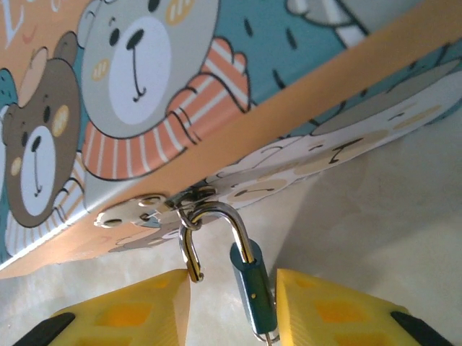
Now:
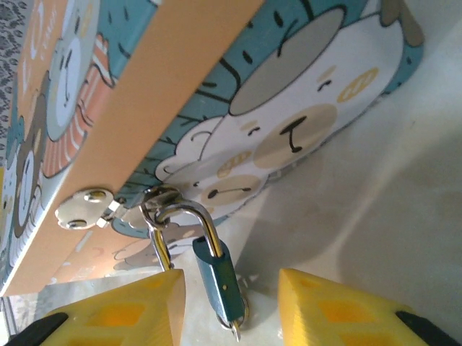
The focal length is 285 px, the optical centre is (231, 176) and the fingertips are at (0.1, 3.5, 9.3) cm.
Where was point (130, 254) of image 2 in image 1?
[132, 240]
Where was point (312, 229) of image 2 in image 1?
[351, 229]
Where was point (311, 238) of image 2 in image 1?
[349, 238]
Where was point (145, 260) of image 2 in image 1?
[141, 243]
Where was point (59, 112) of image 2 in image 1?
[120, 103]
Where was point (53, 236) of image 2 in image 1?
[80, 232]
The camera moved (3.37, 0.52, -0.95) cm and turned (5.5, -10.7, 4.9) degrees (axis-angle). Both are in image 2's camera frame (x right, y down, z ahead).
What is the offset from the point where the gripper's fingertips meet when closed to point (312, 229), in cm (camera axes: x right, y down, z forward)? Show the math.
In image 1: (351, 229)
Lens distortion: small
With the camera's turn undone = (351, 229) rotated by (-5.5, 10.7, -4.9) degrees = (430, 251)
Disparity in x = 430 - 312 = 118 px
Pixels from centre = 430 - 231 = 199 px
Depth = (focal length × move right - pixels from centre × move ahead) / disparity = (285 × 3.37 - 199 × (-0.95)) / 118 = (960.45 - (-189.05)) / 118 = 1149.5 / 118 = 9.7 cm
Right of the camera = (x - centre x) × depth / focal length = (312 - 231) × 9.7 / 285 = 2.8 cm
Down from the camera = (y - centre y) × depth / focal length = (229 - 176) × 9.7 / 285 = 1.8 cm
From the fingertips = (right, down, depth) - fingertips = (2.8, 1.8, 9.7) - (0.1, 3.5, 9.3) = (2.7, -1.7, 0.4) cm
Between the fingers? maybe
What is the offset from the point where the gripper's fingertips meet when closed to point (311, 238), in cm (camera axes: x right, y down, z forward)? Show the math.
In image 1: (349, 238)
Lens distortion: small
With the camera's turn undone = (349, 238) rotated by (-5.5, 10.7, -4.9) degrees = (429, 261)
Disparity in x = 429 - 311 = 118 px
Pixels from centre = 429 - 231 = 198 px
Depth = (focal length × move right - pixels from centre × move ahead) / disparity = (285 × 3.37 - 198 × (-0.95)) / 118 = (960.45 - (-188.1)) / 118 = 1148.55 / 118 = 9.7 cm
Right of the camera = (x - centre x) × depth / focal length = (311 - 231) × 9.7 / 285 = 2.7 cm
Down from the camera = (y - centre y) × depth / focal length = (238 - 176) × 9.7 / 285 = 2.1 cm
From the fingertips = (right, down, depth) - fingertips = (2.7, 2.1, 9.7) - (0.1, 3.5, 9.3) = (2.6, -1.4, 0.4) cm
Between the fingers? maybe
